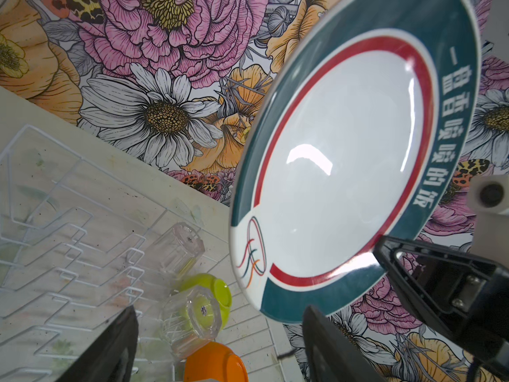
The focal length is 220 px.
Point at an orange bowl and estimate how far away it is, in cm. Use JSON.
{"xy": [213, 362], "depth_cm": 33.6}
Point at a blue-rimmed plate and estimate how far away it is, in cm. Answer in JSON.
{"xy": [354, 146], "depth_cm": 14.6}
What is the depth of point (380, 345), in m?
0.641
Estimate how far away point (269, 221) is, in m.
0.128
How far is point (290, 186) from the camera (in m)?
0.132
